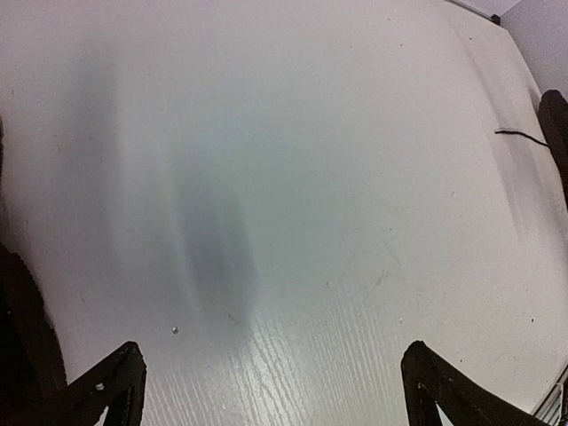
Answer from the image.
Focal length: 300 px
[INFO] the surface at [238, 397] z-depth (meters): 0.175
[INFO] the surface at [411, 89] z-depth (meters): 0.289
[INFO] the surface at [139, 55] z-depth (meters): 0.205
